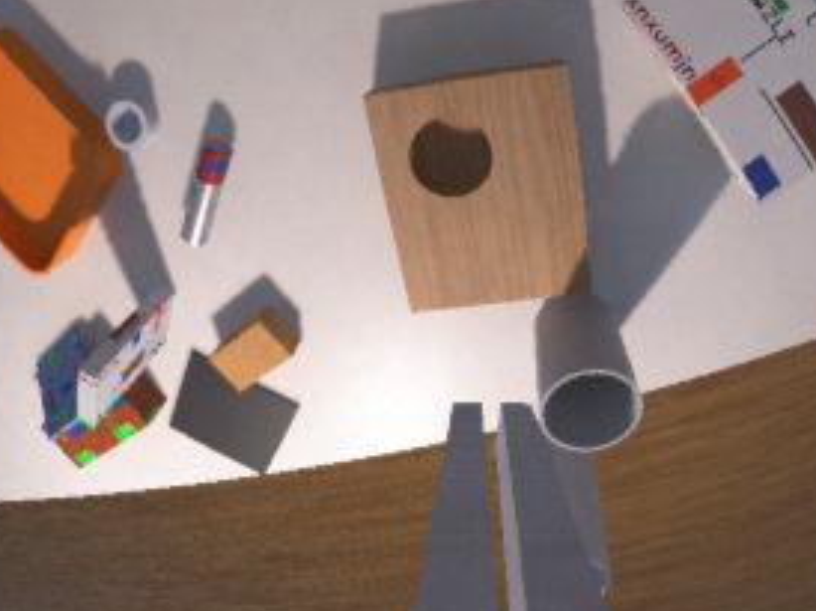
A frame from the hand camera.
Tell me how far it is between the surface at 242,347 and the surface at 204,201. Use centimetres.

10.1 cm.

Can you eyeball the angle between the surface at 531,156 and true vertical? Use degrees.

90°.

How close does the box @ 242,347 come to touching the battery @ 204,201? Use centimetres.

5.8 cm.

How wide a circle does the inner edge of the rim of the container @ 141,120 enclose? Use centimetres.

2.3 cm.

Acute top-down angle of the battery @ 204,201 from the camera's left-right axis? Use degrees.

67°.

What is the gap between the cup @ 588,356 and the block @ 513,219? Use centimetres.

1.2 cm.

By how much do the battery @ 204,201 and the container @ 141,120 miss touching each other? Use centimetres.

3.7 cm.

